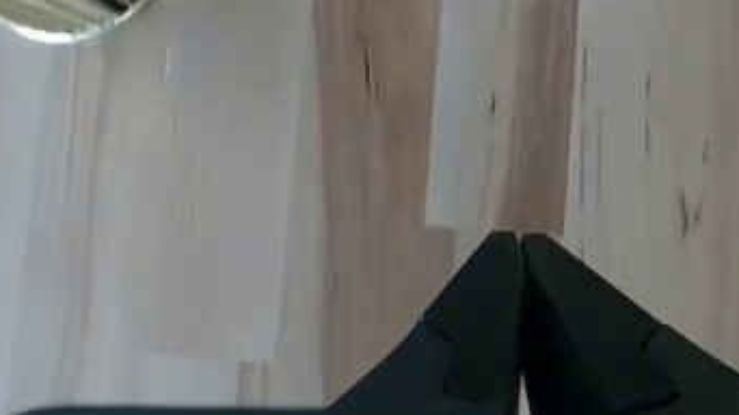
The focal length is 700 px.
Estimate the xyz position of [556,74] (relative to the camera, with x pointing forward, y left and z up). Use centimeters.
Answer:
(21.8, -6.0, 4.3)

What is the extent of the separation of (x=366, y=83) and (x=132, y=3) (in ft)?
0.28

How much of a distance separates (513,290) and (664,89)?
157mm

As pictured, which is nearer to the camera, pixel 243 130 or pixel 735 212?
pixel 735 212

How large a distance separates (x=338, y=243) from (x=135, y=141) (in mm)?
77

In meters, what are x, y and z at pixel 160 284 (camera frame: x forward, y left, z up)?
(0.243, 0.067, -0.024)

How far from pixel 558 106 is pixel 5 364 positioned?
0.20 m

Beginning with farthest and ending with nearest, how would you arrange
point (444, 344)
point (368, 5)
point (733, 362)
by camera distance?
point (368, 5) > point (733, 362) > point (444, 344)

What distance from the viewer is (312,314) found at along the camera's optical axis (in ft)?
0.77

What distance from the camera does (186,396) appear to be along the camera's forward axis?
241mm

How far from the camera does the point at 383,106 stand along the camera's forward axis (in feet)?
0.75

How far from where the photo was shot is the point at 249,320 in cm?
23.7

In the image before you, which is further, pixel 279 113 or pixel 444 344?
pixel 279 113

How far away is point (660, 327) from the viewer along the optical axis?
7.2 centimetres

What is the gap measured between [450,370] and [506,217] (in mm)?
161

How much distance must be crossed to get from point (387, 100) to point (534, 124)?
0.05 meters

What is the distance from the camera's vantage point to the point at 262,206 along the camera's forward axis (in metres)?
0.24

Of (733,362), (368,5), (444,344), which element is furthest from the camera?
(368,5)

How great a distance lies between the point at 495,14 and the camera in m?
0.22

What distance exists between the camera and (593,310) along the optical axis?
0.08m

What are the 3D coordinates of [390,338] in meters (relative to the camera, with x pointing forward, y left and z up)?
(0.228, -0.007, -0.041)

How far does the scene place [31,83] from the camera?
0.832ft

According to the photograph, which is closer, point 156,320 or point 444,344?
point 444,344
